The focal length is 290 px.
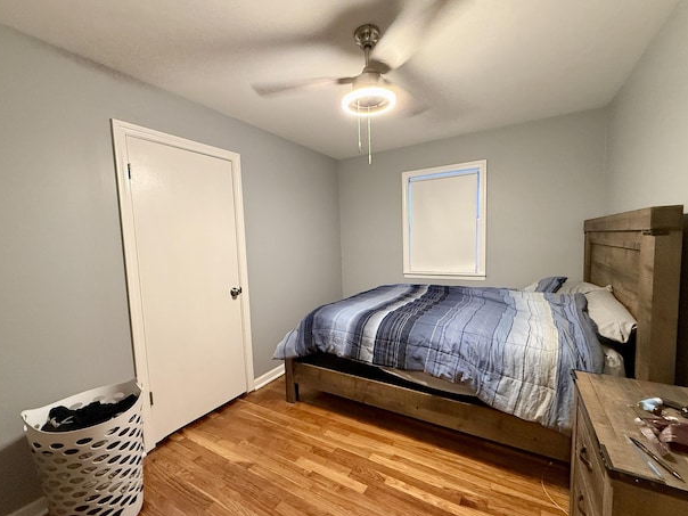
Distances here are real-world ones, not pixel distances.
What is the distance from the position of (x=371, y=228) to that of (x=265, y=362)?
200 centimetres

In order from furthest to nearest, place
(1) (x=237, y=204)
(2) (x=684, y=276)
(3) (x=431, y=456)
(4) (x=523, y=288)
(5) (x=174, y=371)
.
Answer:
(4) (x=523, y=288) → (1) (x=237, y=204) → (5) (x=174, y=371) → (3) (x=431, y=456) → (2) (x=684, y=276)

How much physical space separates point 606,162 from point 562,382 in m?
2.23

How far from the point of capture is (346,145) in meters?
3.37

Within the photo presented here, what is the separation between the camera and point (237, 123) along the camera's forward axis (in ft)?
8.44

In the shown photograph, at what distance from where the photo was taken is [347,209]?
3.92m

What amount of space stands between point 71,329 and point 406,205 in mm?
3100

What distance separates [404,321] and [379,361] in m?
0.31

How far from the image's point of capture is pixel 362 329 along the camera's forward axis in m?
2.01

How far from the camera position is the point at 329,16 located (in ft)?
4.69

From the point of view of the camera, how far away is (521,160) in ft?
9.50

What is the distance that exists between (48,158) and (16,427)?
4.41ft

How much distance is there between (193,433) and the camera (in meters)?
2.10

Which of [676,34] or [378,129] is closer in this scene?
[676,34]

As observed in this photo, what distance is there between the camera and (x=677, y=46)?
4.51ft

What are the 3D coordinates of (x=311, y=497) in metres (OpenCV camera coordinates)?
(-0.17, 1.24, 1.50)

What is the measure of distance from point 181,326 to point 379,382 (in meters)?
1.47

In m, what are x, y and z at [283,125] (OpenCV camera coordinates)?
(-0.56, -1.21, 2.75)

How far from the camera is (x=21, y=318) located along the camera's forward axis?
4.80ft

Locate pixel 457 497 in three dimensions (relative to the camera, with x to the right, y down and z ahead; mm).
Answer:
(577, 1216, 1460)

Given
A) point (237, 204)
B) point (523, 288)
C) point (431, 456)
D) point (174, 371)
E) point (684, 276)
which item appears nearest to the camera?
point (684, 276)

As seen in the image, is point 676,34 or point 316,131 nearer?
point 676,34

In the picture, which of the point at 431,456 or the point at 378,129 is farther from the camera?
the point at 378,129
